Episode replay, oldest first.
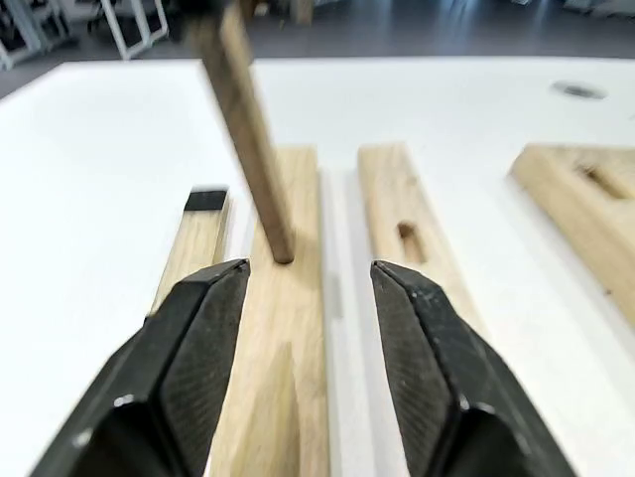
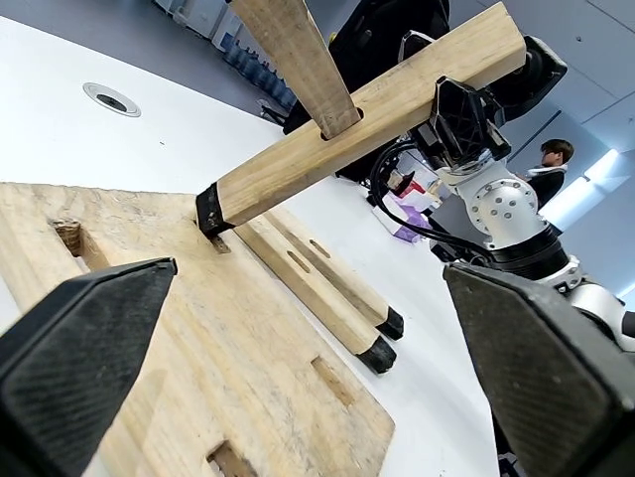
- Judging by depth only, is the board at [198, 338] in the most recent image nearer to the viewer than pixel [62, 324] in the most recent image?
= no
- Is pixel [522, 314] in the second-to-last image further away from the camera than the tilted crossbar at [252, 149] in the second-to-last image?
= yes
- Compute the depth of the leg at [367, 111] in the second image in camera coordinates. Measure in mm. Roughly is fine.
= 193
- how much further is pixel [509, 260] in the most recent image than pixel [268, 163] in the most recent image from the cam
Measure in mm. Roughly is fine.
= 82
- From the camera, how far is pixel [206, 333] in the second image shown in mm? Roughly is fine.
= 163
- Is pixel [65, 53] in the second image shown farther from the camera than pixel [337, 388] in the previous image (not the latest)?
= yes
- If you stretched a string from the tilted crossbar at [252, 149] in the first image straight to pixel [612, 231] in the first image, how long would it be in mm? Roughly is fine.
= 186
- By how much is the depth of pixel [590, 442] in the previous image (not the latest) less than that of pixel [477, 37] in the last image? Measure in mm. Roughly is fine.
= 64
